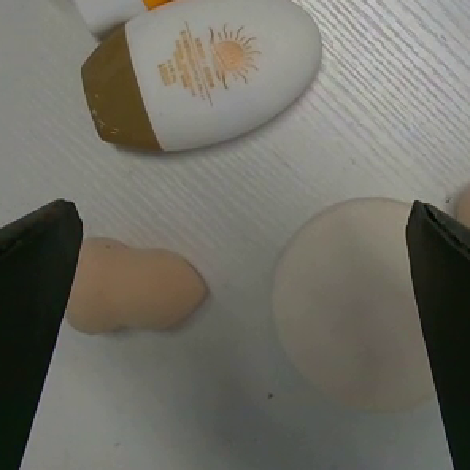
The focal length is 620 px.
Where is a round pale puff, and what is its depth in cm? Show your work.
Pixel: (343, 305)
Opposite edges: (335, 206), (361, 408)
Size in pixels = √((361 - 335)² + (408 - 206)²) = 204 px
True size ≈ 8.7 cm
Distance from the camera = focal length × true size / size in pixels = 620 × 8.7 / 204 = 26.4 cm
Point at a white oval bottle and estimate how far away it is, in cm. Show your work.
Pixel: (196, 72)
Opposite edges: (89, 107), (318, 31)
Size in pixels = √((318 - 89)² + (107 - 31)²) = 241 px
True size ≈ 10.0 cm
Distance from the camera = focal length × true size / size in pixels = 620 × 10.0 / 241 = 25.7 cm
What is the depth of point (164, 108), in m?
0.25
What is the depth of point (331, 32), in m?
0.27
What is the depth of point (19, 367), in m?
0.12
